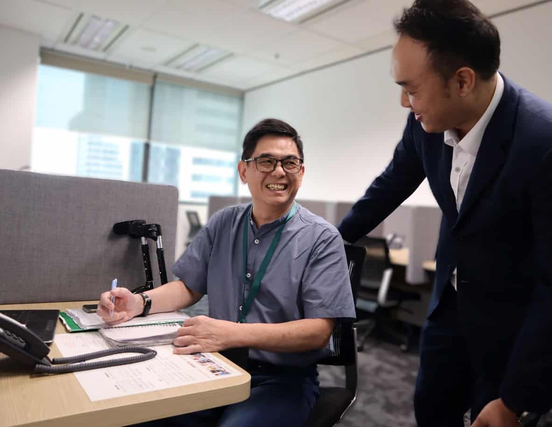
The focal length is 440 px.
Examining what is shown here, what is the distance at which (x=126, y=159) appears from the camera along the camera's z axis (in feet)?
21.7

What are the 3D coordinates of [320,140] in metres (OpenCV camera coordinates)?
(0.59, -0.99, 5.92)

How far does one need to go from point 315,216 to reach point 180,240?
19.0 feet

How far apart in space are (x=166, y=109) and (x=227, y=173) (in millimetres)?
1468

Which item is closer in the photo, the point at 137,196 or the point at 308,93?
the point at 137,196

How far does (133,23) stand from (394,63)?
4317 mm

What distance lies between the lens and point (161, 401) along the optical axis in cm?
72

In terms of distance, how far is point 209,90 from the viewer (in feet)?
23.1

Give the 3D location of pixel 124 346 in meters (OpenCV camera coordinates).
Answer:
(-0.33, 0.29, 0.95)

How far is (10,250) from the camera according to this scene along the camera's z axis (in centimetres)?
138

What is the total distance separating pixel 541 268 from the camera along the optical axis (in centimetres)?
85

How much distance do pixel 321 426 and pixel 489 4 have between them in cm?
382

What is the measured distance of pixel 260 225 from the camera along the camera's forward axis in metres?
1.38

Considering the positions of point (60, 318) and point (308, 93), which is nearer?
point (60, 318)

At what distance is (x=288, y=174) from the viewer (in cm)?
136

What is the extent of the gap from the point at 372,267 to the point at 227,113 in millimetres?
4654

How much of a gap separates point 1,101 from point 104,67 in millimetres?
1607

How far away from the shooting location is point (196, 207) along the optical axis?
699cm

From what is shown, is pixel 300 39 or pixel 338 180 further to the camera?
pixel 338 180

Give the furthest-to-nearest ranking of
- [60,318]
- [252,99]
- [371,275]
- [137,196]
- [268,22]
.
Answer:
1. [252,99]
2. [268,22]
3. [371,275]
4. [137,196]
5. [60,318]

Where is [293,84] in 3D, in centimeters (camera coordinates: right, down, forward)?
(26, -185, 632)

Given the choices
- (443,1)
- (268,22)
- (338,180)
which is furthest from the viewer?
(338,180)

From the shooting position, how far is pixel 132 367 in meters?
0.85
